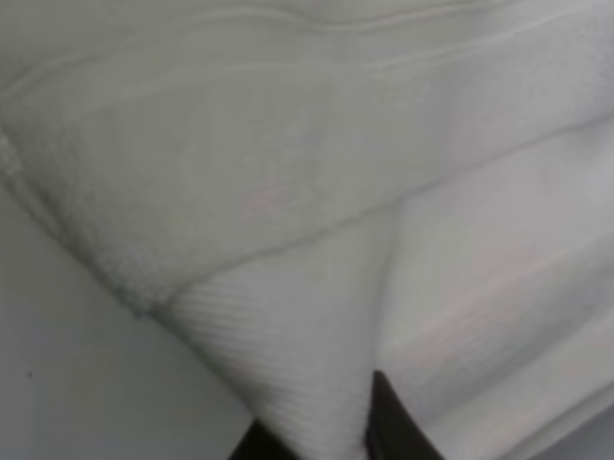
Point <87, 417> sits 217 millimetres from the camera.
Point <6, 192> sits 198 millimetres from the camera.
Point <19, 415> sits 217 millimetres from the camera.
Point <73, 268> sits 205 millimetres from the camera.
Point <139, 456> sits 221 millimetres from the camera.
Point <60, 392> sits 215 millimetres from the camera.
